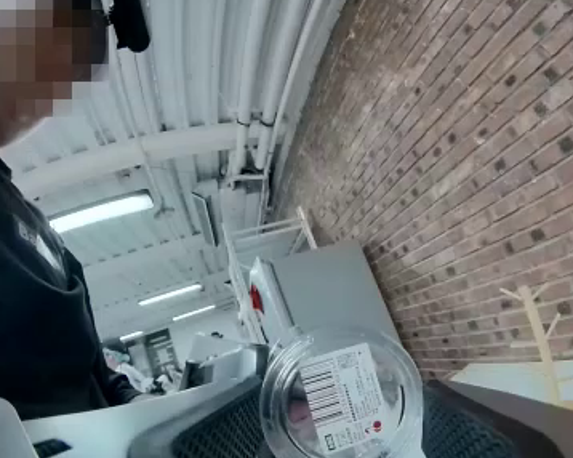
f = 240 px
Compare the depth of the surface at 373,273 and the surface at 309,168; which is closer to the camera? surface at 373,273
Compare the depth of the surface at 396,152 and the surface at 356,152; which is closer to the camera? surface at 396,152
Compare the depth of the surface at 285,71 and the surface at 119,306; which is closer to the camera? surface at 285,71
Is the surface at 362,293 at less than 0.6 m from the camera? Nope
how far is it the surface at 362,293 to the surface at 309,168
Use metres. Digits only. 1.04
